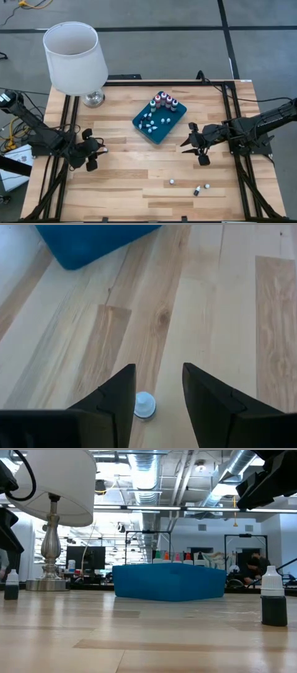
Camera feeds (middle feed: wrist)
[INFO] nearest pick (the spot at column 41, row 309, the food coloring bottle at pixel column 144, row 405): The food coloring bottle at pixel column 144, row 405.
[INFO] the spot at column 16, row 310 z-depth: 231mm.
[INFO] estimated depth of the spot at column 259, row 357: 195mm.
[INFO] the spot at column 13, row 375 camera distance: 193mm.
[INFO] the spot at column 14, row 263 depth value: 267mm.
